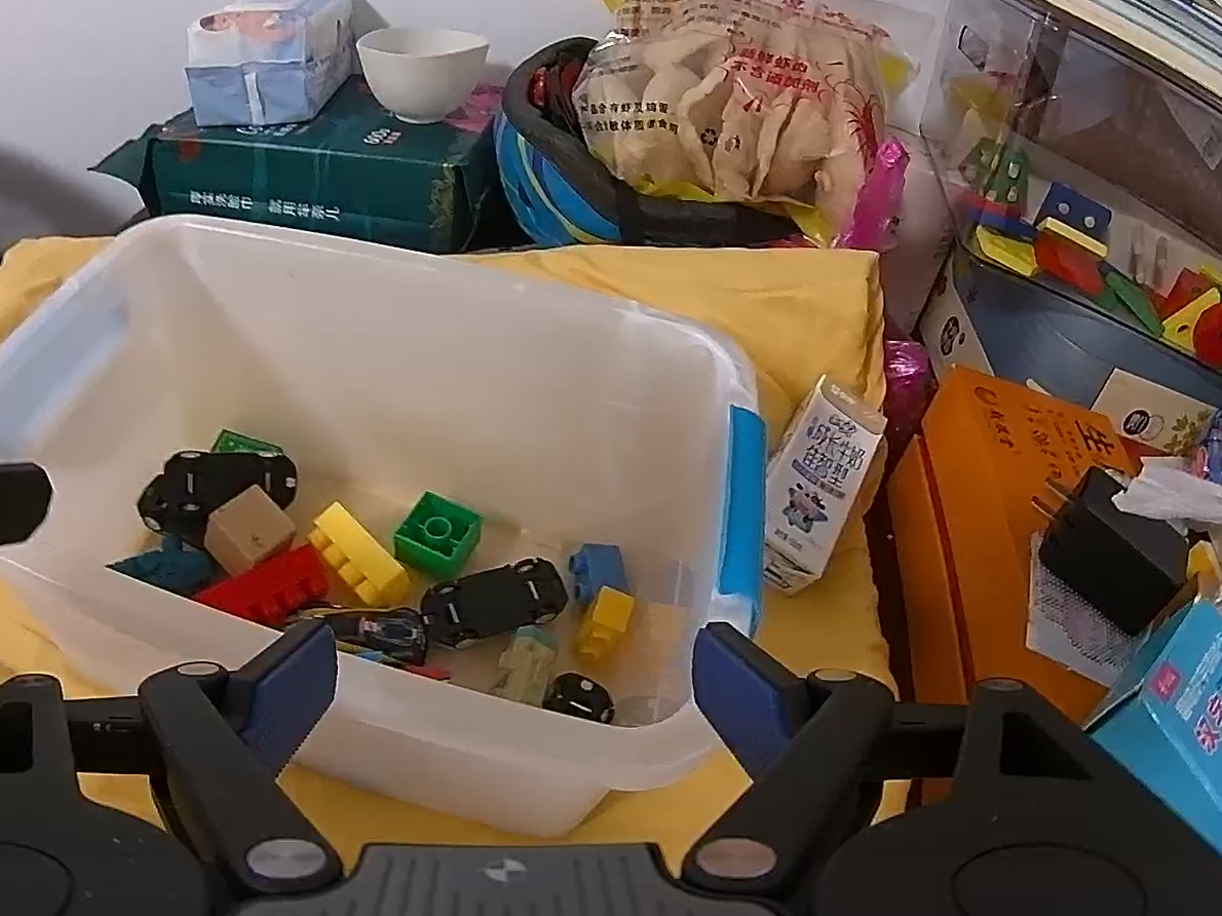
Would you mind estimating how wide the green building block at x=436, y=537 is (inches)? 1.4 inches.
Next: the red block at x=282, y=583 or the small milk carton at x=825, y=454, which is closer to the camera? The red block.
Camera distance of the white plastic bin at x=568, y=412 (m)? 0.325 metres.
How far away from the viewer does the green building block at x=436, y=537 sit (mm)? 359 millimetres.
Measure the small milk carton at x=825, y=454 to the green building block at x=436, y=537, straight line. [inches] 8.3 inches.
